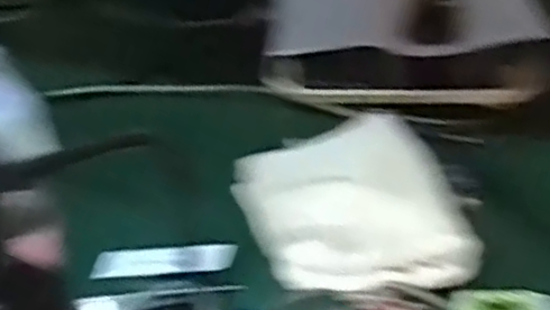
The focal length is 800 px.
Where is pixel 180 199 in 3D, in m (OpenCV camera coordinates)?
(-0.109, 0.052, 0.941)

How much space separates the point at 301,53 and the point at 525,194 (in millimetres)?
288

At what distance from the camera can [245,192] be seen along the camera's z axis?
730 millimetres

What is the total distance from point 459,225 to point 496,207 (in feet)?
0.61

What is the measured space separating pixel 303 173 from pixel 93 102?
0.26m

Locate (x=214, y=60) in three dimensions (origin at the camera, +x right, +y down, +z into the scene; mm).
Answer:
(-71, -114, 977)

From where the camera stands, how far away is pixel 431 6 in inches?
35.54

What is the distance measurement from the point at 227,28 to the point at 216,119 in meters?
0.11

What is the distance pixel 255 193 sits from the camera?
72.4 centimetres

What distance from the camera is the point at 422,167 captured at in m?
0.69

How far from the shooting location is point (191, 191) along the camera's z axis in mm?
952

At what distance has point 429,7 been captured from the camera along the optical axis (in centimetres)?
90.0

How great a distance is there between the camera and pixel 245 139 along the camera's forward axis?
3.177ft

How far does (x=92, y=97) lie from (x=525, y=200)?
1.535ft

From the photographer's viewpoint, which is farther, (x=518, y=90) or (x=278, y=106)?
(x=278, y=106)

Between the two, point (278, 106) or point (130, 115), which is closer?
point (130, 115)

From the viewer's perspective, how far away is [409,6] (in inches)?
35.56

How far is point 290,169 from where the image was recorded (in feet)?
2.38

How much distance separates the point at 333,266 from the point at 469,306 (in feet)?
0.35

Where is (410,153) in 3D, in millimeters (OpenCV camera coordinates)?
(121, -2, 702)
